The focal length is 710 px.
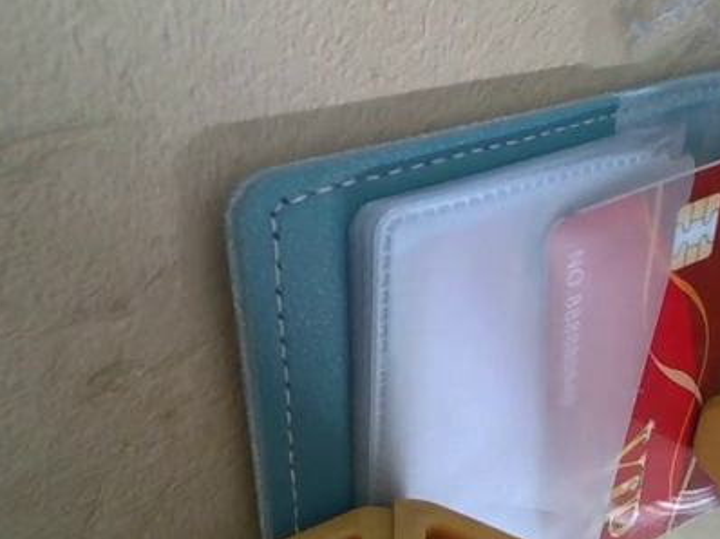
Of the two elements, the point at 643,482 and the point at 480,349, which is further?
the point at 643,482

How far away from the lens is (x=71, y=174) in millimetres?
63

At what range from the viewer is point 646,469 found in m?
0.13

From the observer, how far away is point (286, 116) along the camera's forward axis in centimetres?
7.3

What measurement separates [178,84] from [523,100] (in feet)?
0.15

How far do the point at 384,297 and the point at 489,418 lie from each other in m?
0.03

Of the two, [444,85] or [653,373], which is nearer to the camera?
[444,85]

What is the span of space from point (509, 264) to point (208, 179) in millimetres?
39

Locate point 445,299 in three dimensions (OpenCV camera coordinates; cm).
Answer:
(1.0, 0.4, 8.5)

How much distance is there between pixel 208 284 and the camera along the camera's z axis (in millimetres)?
75

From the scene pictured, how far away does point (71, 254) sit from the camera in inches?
2.56

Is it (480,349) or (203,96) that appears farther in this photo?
(480,349)

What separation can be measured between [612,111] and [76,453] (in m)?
0.08

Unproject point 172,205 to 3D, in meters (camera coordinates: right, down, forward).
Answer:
(-0.018, -0.006, 0.069)

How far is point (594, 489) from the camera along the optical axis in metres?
0.12

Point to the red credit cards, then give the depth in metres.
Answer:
(717, 302), 0.114 metres

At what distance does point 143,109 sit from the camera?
64 mm

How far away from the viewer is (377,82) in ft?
0.26
